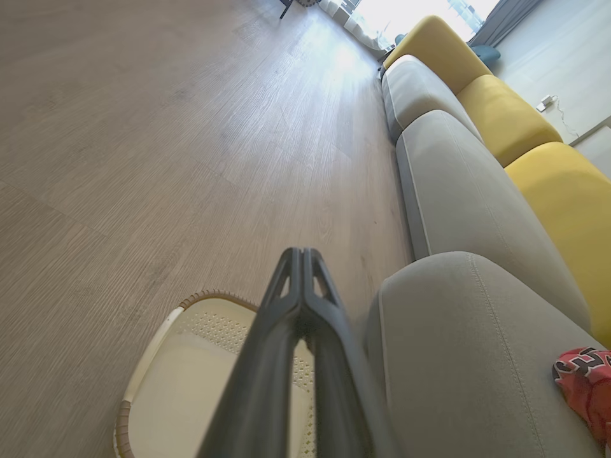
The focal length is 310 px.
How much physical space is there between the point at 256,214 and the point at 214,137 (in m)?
0.271

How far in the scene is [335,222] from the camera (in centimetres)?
100.0

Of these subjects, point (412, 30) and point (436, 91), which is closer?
point (436, 91)

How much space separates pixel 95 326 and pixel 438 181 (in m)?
1.155

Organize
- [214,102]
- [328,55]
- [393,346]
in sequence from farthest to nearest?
1. [328,55]
2. [214,102]
3. [393,346]

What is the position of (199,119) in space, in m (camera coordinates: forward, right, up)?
(0.882, -0.302, 0.311)

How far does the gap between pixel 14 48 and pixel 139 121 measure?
28.9 cm

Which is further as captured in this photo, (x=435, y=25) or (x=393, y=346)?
(x=435, y=25)

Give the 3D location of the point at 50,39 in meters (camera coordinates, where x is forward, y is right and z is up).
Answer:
(0.716, -0.616, 0.459)

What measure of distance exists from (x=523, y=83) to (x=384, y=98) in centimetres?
122.3

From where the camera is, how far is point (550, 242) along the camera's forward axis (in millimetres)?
1149

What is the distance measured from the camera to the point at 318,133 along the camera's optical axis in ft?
4.282

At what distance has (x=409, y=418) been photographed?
503mm

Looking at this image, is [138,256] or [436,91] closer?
[138,256]

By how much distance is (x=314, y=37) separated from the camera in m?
2.221

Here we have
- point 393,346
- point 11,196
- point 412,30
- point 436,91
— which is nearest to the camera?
point 11,196

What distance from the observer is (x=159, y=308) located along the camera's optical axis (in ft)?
1.727

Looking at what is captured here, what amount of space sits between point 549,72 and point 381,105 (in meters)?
1.402

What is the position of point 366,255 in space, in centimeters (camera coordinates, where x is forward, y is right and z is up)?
(99.5, 19.3, -8.4)

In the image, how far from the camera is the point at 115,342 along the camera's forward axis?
46.0 centimetres

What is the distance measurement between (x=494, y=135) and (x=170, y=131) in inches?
75.89

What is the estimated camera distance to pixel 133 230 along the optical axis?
0.577m

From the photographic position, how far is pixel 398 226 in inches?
49.20
